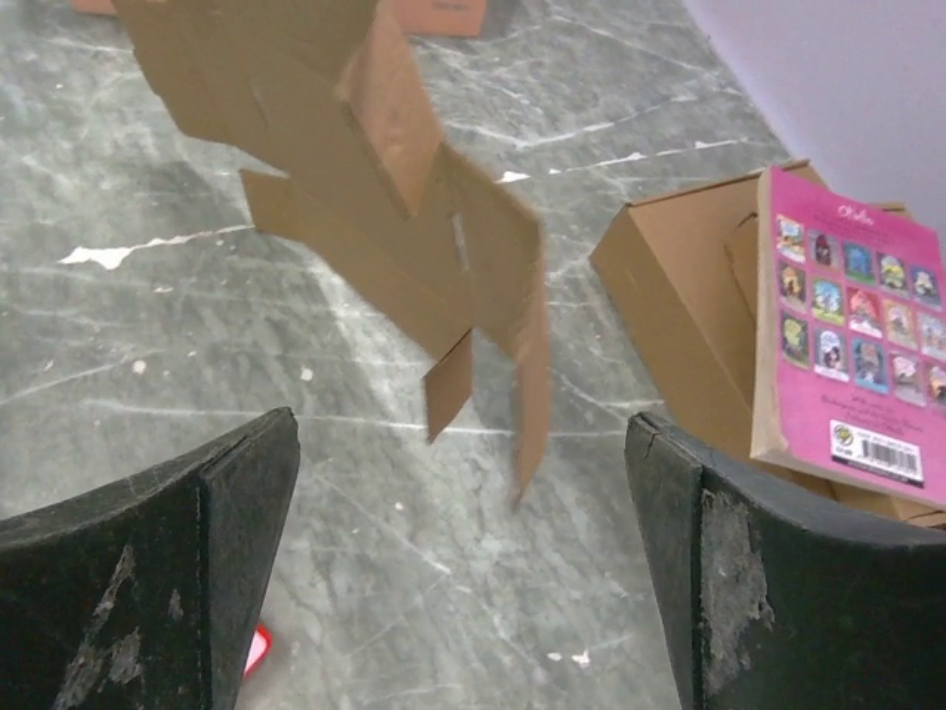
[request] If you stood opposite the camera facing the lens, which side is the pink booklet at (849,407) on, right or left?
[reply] Left
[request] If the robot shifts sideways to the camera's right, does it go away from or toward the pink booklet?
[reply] Toward
